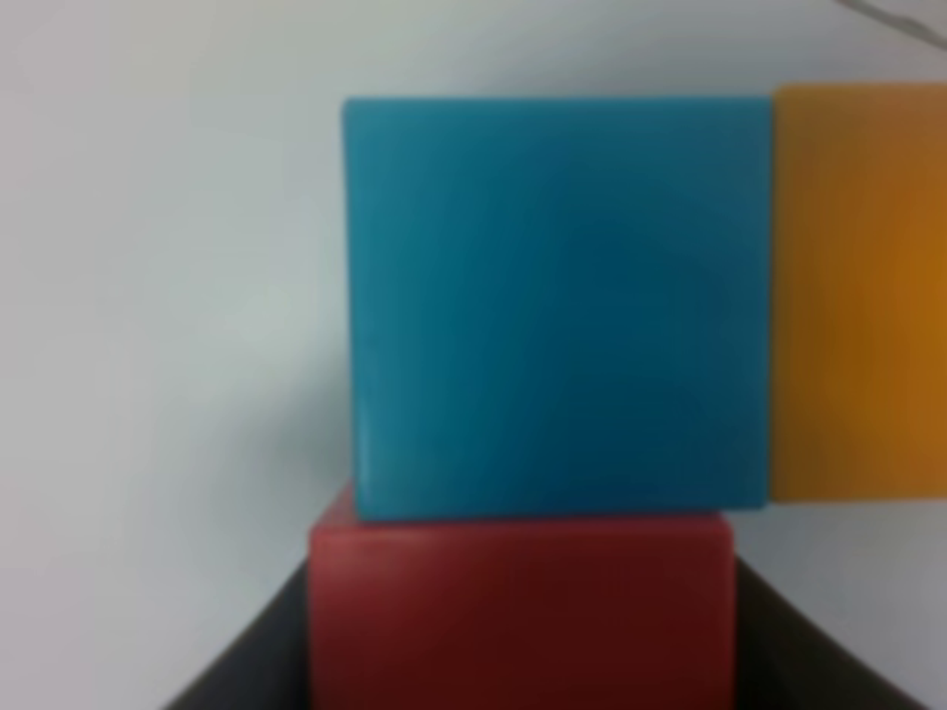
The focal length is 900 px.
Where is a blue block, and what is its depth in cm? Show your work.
Position in the image: (560, 258)
Edge pixels: (557, 101), (559, 514)
Apparent size = sqrt((559 - 557)^2 + (514 - 101)^2) = 413 px
Physical size: about 4.5 cm
Depth = focal length * physical size / apparent size = 900 * 4.5 / 413 = 9.8 cm
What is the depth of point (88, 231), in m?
0.183
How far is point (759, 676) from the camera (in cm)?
10.5
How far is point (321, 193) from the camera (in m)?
0.183
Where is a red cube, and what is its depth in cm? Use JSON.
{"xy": [594, 613], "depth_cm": 10.0}
